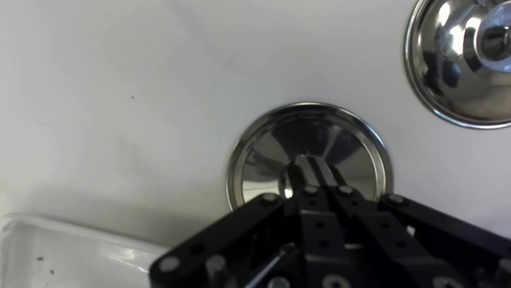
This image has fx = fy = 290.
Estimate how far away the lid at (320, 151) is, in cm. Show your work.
Actual size ≈ 9.4 cm
Edges: (230, 158), (384, 147)
Size in pixels = √((384 - 230)² + (158 - 147)²) = 154 px
Distance from the camera = focal length · actual size / size in pixels = 290 · 9.4 / 154 = 17.7 cm
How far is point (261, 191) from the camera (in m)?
0.188
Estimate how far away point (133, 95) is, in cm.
18.3
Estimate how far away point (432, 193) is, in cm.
17.7
